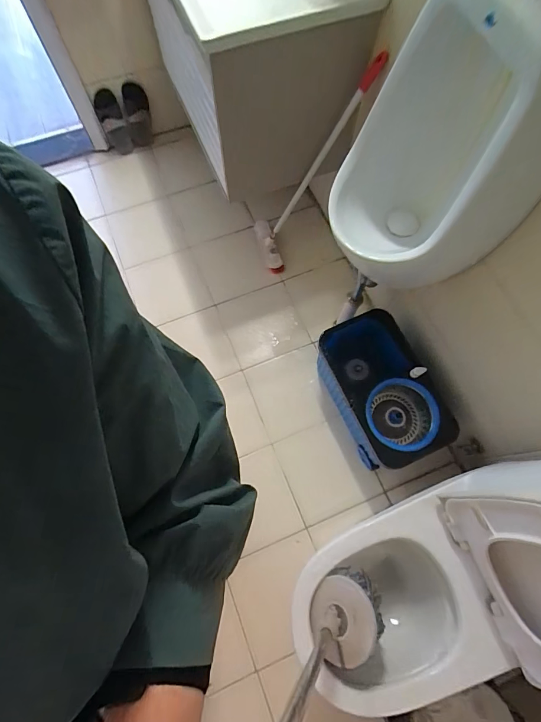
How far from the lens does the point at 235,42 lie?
0.775 m

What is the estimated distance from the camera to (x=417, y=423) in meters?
1.159

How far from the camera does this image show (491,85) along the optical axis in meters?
0.764

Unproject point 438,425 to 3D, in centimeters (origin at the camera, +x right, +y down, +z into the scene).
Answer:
(50.9, 19.6, 110.4)

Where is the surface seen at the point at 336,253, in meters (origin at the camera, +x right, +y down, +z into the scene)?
(0.276, -0.449, 1.526)

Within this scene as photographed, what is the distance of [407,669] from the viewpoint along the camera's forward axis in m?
0.805

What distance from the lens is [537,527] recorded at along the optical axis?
1.927 feet

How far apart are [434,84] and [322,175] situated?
0.572 meters

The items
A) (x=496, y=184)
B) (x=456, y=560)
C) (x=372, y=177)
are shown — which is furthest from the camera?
(x=372, y=177)

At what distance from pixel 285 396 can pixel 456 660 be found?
2.765 feet

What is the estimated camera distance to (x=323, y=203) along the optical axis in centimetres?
148.3

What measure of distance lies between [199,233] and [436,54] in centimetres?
111.9

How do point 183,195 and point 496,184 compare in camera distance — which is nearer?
point 496,184

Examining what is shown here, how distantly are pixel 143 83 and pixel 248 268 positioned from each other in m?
0.769

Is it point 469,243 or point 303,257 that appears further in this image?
point 303,257

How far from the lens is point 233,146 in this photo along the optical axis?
120.8 cm

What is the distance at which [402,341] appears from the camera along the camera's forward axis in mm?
1188

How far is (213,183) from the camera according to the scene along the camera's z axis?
1.525m

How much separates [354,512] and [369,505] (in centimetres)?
5.7

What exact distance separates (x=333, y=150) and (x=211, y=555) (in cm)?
122.6

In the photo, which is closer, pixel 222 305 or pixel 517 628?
pixel 517 628

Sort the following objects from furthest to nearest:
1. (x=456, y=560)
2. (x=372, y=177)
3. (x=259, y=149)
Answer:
1. (x=259, y=149)
2. (x=372, y=177)
3. (x=456, y=560)

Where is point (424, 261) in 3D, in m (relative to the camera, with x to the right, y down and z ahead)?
(0.339, -0.220, 0.804)
